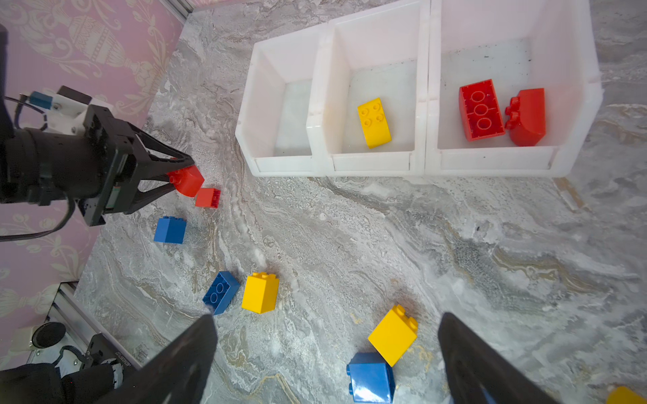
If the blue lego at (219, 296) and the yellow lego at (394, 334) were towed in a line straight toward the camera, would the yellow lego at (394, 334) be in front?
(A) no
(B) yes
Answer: (B)
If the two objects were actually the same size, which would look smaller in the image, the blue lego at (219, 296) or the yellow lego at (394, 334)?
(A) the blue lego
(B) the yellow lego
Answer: (A)
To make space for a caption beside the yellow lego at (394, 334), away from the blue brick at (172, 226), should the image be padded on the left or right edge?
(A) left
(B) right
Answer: (B)
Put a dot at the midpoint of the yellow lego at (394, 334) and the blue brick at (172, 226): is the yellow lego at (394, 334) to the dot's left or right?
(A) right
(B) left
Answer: (A)
